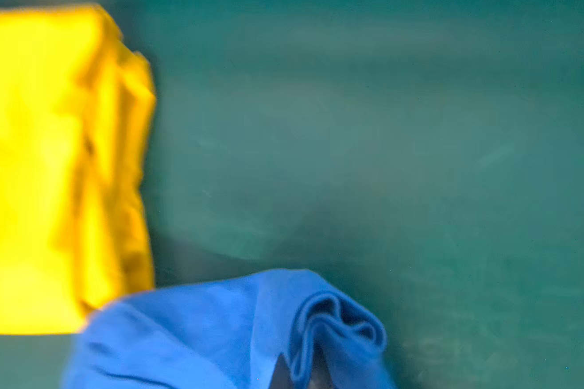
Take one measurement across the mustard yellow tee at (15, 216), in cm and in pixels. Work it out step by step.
Physical size ~ 18.6 cm
Opposite edges: (15, 10), (15, 333)
Size in the image = 333 - 10 = 323 px
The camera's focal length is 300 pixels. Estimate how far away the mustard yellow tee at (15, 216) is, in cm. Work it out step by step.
Depth = focal length * physical size / size in the image = 300 * 18.6 / 323 = 17.3 cm
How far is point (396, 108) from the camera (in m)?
0.185
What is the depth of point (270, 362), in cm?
11.3
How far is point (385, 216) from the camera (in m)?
0.176
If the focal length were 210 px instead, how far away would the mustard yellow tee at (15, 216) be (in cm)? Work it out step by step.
Depth = focal length * physical size / size in the image = 210 * 18.6 / 323 = 12.1 cm
